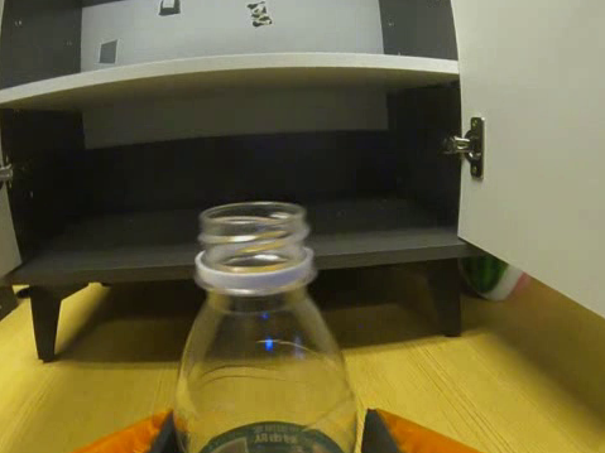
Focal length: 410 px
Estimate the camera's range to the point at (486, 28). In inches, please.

11.3

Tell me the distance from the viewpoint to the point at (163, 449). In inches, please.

4.2

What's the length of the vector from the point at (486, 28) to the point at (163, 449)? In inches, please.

15.4

